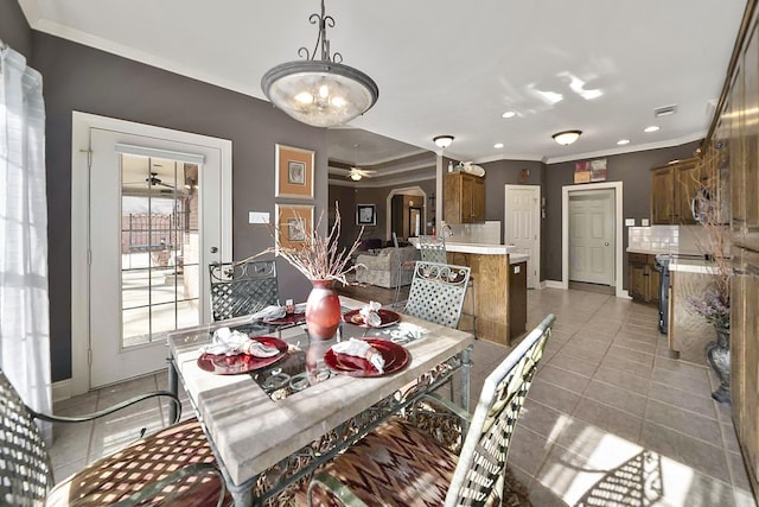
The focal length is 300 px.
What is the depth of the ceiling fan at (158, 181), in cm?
254.7
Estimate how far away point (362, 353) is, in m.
1.16
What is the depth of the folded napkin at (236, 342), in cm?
119.1
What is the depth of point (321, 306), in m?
1.36
